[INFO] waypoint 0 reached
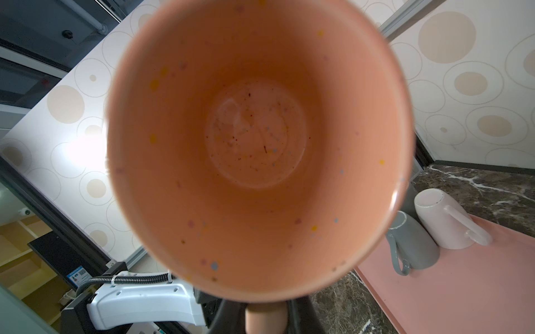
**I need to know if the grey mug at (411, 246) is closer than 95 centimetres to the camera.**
Yes.

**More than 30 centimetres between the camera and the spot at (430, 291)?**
Yes.

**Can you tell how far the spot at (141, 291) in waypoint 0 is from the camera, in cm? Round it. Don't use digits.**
Twenty-eight centimetres.

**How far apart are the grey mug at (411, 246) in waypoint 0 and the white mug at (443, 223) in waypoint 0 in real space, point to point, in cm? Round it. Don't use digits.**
Seven centimetres.

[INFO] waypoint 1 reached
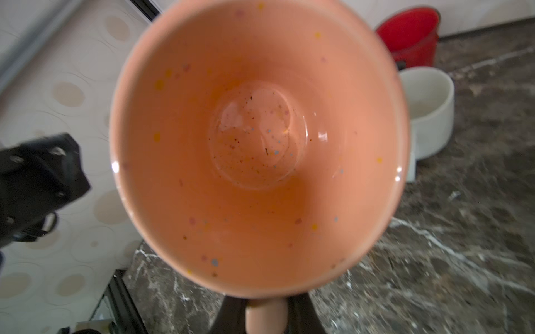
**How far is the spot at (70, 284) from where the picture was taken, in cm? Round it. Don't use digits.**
Fifty-four centimetres.

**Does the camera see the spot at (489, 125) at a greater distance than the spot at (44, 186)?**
Yes.

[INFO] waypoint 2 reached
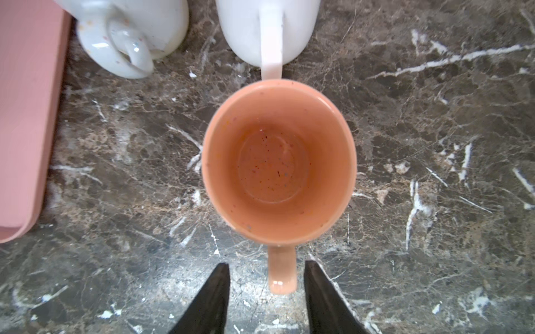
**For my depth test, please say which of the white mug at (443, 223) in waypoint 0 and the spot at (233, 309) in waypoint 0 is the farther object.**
The white mug at (443, 223) in waypoint 0.

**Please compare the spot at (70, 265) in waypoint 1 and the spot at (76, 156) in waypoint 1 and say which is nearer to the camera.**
The spot at (76, 156) in waypoint 1.

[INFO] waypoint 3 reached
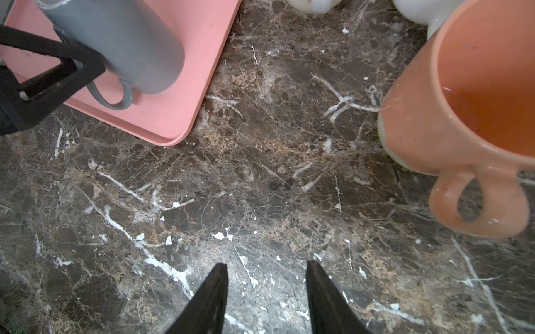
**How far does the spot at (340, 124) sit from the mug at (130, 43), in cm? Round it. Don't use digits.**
Twenty-two centimetres.

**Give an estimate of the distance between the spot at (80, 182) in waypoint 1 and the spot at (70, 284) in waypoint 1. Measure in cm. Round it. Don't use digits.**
Fifty-nine centimetres.

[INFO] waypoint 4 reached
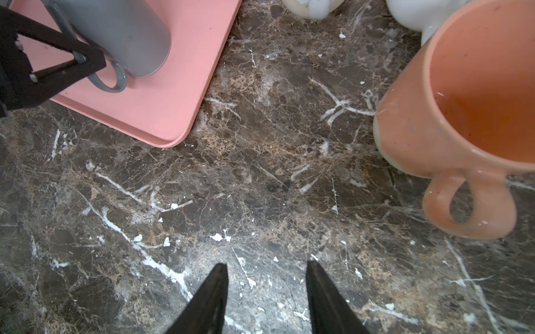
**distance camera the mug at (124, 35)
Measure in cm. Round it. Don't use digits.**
Twenty centimetres.

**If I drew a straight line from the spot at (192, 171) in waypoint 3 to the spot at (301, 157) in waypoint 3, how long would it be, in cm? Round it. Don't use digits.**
Thirteen centimetres.

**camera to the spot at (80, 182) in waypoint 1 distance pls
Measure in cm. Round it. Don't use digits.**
Twenty centimetres.

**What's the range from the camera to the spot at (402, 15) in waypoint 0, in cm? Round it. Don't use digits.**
Forty centimetres.

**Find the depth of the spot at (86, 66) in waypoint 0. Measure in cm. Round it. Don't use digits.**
Fifty-five centimetres.

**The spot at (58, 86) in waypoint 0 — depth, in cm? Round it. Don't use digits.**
Fifty-five centimetres.

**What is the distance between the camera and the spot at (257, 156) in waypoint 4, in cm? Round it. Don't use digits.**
Twenty-one centimetres.

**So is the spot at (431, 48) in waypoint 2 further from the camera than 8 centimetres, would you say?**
Yes.

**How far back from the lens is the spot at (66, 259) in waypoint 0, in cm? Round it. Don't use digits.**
Sixty-three centimetres.

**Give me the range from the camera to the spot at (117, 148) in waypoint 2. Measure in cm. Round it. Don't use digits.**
Twenty centimetres.

